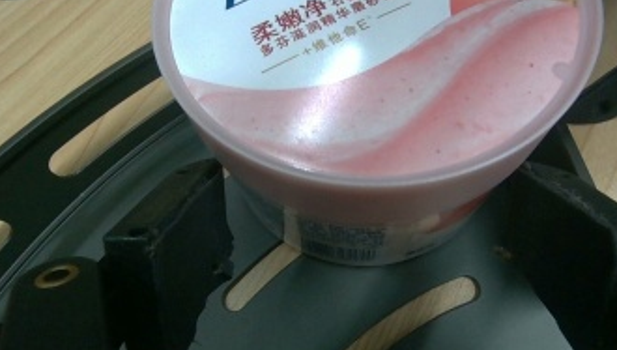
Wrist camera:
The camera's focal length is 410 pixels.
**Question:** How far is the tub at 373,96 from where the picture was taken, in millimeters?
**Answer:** Approx. 77 mm.

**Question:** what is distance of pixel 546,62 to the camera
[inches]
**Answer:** Approx. 3.0 in.

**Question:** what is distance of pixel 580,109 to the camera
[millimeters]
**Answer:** Approx. 91 mm.

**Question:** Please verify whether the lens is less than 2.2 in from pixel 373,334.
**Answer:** No.

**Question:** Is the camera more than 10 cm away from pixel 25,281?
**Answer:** No.

